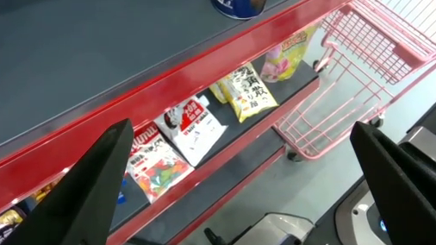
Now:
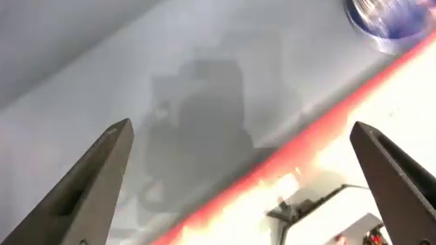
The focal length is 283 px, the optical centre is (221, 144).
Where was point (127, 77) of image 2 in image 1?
[82, 14]
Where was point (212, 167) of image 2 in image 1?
[142, 65]
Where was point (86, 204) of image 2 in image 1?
on the gripper
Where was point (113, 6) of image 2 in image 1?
out of view
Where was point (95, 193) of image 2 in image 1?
on the gripper
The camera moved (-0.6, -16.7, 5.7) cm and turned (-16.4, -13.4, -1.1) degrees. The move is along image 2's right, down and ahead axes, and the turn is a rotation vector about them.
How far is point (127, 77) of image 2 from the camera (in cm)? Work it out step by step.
Match in image 1: (82, 14)
Lens distortion: small
Corrected for the turn = (82, 14) rotated by (16.4, 13.4, 1.1) degrees = (143, -86)
Shift in y = -86 - 77 = -163 px
Pixels from centre = -86 - 144 = -230 px
Depth = (focal length × move down - pixels from centre × move ahead) / shift = (283 × (-16.7) - (-230) × 5.7) / (-163) = (-4726.1 - (-1311)) / (-163) = -3415.1 / (-163) = 21.0 cm
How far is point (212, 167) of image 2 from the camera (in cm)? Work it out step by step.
Match in image 1: (142, 65)
Lens distortion: small
Corrected for the turn = (142, 65) rotated by (16.4, 13.4, 1.1) degrees = (207, -29)
Shift in y = -29 - 167 = -196 px
Pixels from centre = -29 - 144 = -173 px
Depth = (focal length × move down - pixels from centre × move ahead) / shift = (283 × (-16.7) - (-173) × 5.7) / (-196) = (-4726.1 - (-986.1)) / (-196) = -3740 / (-196) = 19.1 cm
